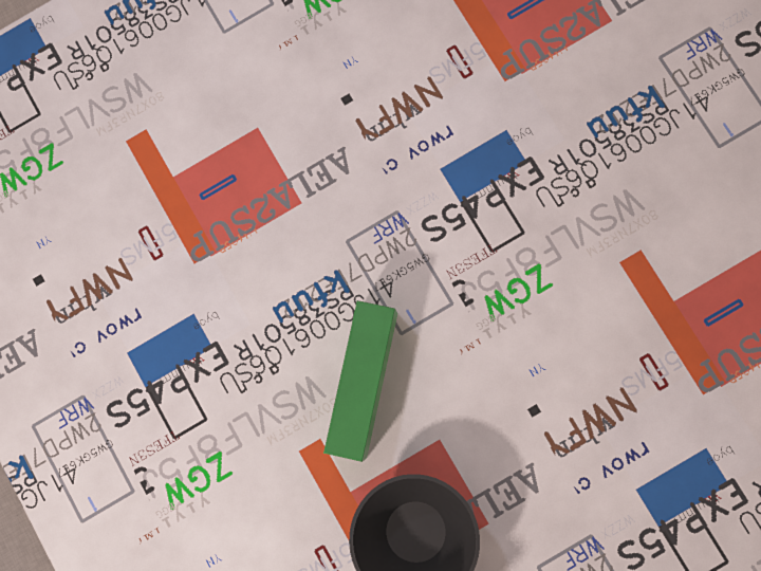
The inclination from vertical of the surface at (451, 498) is 26°.
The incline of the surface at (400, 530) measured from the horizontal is 0°.
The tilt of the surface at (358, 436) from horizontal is 0°.
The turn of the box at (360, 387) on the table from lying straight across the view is 78°.
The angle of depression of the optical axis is 82°.
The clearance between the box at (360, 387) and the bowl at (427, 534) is 2.3 cm.
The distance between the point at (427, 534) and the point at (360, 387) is 14.5 cm.
